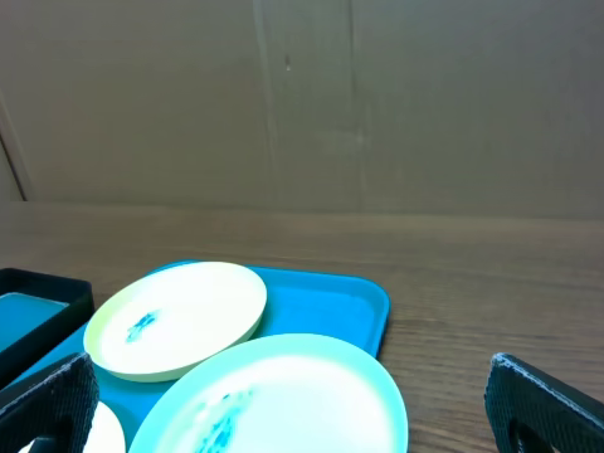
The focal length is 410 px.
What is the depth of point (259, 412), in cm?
30.6
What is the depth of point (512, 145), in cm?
51.9
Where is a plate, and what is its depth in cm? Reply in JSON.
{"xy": [291, 394], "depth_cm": 31.6}
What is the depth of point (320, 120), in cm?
60.7
